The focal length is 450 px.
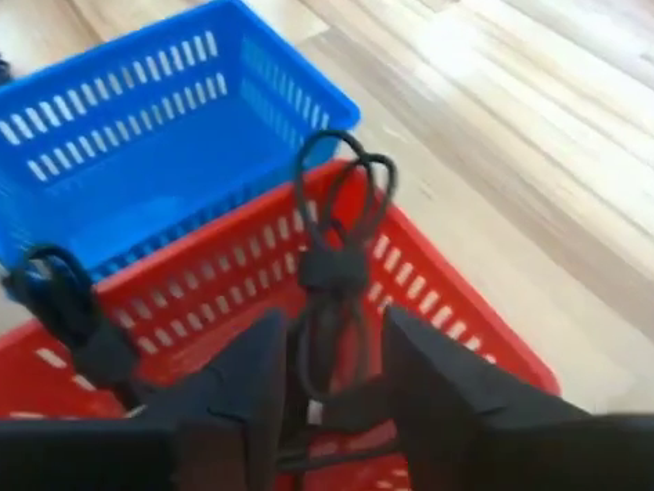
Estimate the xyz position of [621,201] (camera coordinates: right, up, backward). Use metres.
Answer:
(0.153, 0.023, -0.245)

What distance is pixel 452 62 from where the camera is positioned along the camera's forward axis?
11.73 inches

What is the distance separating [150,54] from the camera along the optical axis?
22.6 centimetres

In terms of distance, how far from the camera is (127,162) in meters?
0.243

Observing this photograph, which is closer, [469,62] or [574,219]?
[574,219]

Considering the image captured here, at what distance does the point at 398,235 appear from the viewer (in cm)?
16.3

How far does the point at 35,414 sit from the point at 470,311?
0.148m

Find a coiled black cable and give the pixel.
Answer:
[338,260]

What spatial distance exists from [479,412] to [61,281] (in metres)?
0.122

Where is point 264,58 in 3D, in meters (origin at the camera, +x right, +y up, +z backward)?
(-0.032, 0.095, -0.226)

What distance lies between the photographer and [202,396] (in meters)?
0.061

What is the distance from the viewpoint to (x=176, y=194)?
0.772 feet

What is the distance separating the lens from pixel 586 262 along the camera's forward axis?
22.6cm

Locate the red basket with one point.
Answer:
(463, 336)

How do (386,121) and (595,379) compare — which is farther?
(386,121)

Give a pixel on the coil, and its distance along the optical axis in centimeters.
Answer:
[335,345], 15.0 centimeters

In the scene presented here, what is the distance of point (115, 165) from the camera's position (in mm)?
242

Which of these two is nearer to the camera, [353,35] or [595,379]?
[595,379]

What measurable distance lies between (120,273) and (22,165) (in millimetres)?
119

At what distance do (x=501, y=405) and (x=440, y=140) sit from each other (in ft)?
0.721
